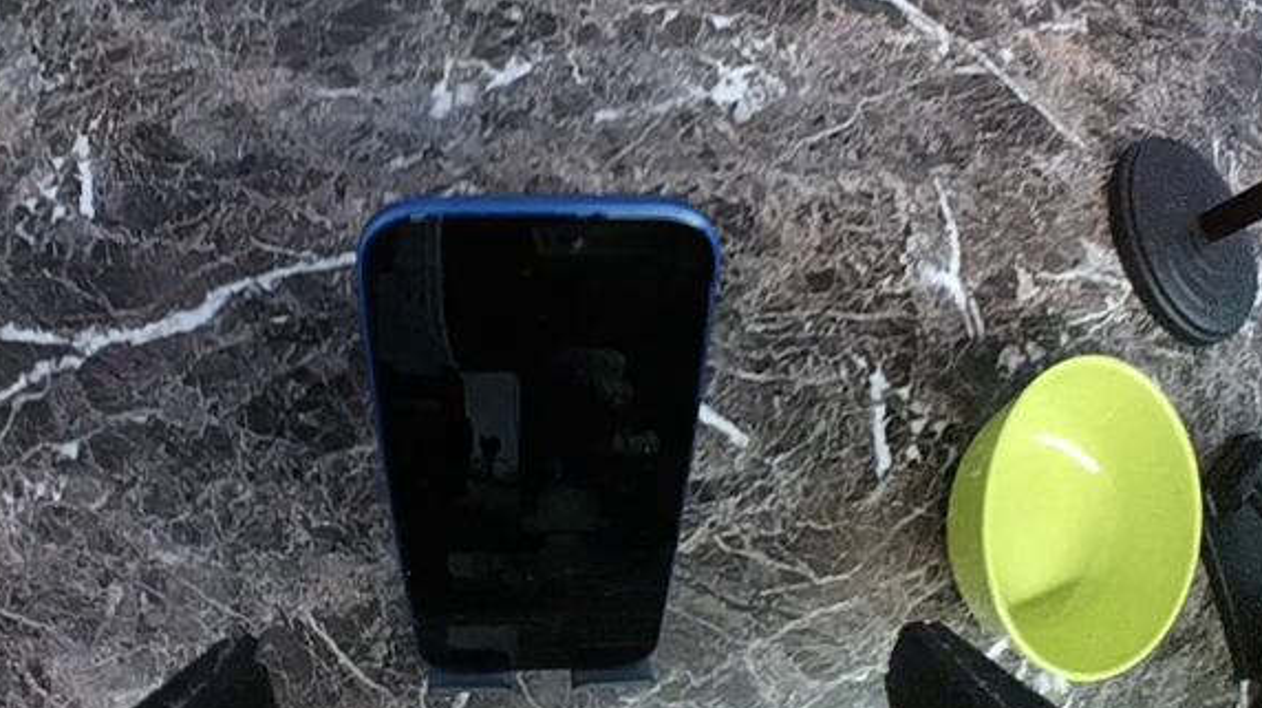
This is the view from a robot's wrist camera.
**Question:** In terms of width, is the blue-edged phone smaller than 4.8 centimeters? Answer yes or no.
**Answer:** no

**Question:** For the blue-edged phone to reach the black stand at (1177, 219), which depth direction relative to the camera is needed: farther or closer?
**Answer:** farther

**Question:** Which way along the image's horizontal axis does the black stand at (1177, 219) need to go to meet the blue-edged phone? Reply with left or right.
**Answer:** left

